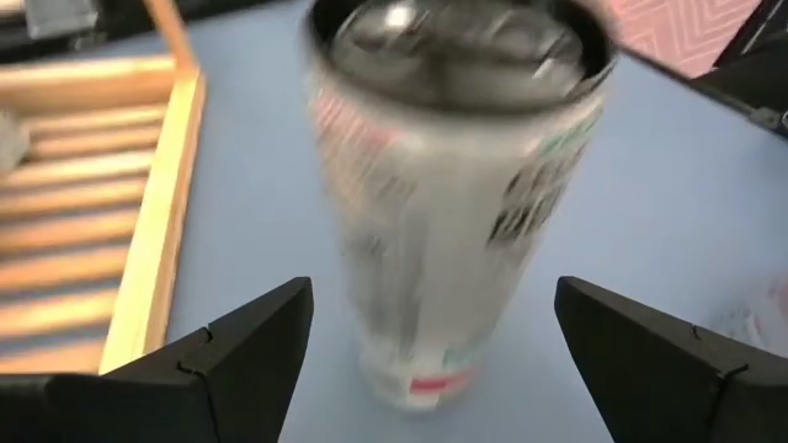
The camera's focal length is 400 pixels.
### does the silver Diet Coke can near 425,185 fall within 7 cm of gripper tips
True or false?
true

